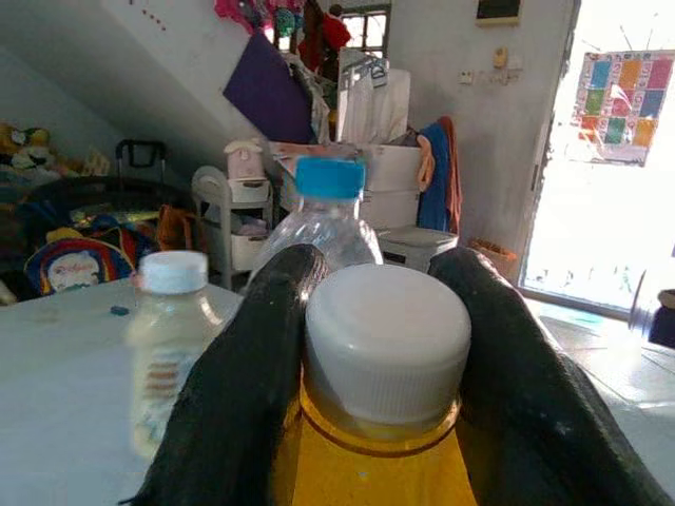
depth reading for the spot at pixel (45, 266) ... 1.34 metres
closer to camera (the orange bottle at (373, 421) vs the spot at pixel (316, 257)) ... the orange bottle at (373, 421)
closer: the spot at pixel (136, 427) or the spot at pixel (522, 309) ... the spot at pixel (522, 309)
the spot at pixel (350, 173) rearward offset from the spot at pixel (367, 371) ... 0.12 metres
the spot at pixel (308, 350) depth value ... 0.07 metres
